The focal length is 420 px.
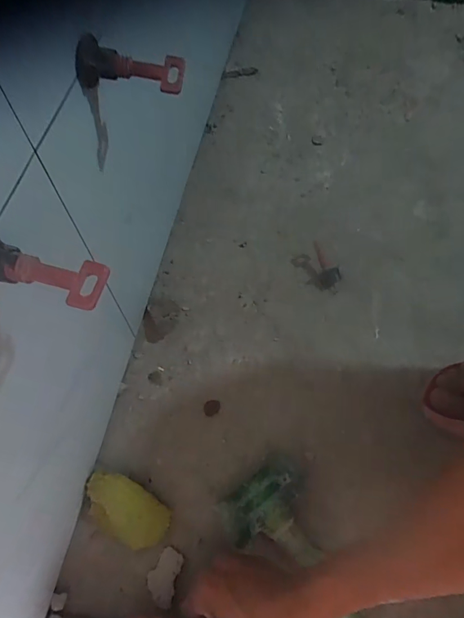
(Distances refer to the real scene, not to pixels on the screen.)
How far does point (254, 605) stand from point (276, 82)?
0.786 metres

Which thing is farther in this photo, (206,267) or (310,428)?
(206,267)

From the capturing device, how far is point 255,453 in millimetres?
471

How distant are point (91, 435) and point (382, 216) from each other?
50.1 cm

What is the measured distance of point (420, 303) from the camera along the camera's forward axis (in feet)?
1.857

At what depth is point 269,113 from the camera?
2.367 feet

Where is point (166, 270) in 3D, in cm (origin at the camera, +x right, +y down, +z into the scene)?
(-9.1, -5.4, 58.3)

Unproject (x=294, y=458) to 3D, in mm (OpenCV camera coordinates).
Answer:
(71, 169, 469)

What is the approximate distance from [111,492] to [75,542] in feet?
0.227

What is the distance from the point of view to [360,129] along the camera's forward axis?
2.357 feet

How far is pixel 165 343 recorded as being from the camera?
0.534m

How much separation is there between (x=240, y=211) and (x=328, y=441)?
349 millimetres

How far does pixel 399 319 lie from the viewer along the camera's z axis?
55.3 cm

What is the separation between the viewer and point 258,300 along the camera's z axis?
1.845 feet

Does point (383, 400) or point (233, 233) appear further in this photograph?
point (233, 233)

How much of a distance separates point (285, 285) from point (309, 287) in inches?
1.30

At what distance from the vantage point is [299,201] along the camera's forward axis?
641 mm

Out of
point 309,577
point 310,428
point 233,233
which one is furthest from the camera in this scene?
point 233,233

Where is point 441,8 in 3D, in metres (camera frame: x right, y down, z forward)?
(0.427, -0.612, 0.844)

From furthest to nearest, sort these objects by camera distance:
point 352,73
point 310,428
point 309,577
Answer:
point 352,73 → point 310,428 → point 309,577

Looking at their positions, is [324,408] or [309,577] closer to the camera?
[309,577]

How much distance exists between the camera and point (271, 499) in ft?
1.340

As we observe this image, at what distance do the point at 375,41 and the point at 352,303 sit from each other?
559mm
